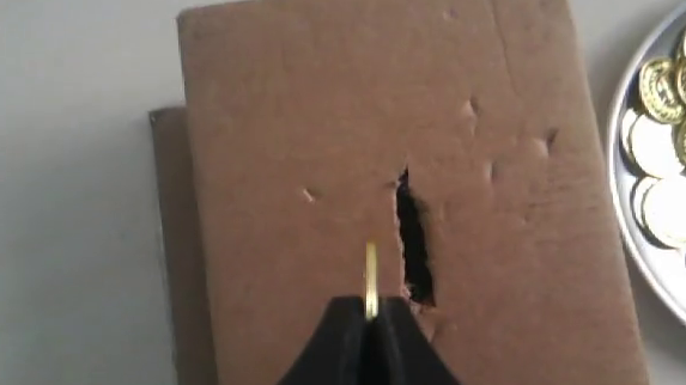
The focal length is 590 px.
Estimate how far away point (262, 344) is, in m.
0.19
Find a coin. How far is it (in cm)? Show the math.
Pixel: (659, 93)
Edges: (651, 59), (667, 122)
Span in pixels = sqrt((667 - 651)^2 + (122 - 59)^2) = 65 px
True span ≈ 3.2 cm
Depth = focal length * true span / span in pixels = 590 * 3.2 / 65 = 29.0 cm
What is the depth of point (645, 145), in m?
0.29
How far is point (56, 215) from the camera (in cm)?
30.6
